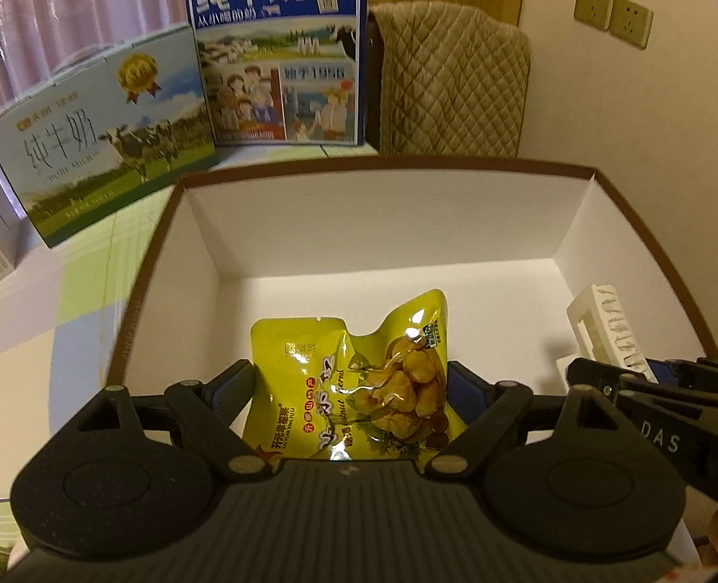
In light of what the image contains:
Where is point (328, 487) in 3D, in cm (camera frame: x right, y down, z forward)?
(-0.5, 3.5, 5.5)

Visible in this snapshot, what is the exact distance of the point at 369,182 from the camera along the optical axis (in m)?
0.23

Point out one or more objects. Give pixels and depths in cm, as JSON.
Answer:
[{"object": "cow", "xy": [133, 145], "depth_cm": 32.0}, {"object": "pale checked cloth", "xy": [80, 284], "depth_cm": 29.1}]

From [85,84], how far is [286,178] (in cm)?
28.0

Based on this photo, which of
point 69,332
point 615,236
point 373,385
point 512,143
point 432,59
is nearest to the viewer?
point 373,385

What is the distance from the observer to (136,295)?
0.15 m

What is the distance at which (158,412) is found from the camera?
0.268ft

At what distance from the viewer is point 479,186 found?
0.25 meters

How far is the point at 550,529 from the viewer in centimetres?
3.9

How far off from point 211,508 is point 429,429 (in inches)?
3.90

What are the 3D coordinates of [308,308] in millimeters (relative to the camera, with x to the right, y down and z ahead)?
(-42, 14, 286)

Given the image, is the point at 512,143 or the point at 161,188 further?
the point at 512,143

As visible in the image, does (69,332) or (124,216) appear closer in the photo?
(69,332)

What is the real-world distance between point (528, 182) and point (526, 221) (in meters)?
0.04

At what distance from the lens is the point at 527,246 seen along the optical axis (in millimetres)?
306

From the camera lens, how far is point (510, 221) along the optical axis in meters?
0.28

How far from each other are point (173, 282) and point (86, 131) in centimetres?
26.6

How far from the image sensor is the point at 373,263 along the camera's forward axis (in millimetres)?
304
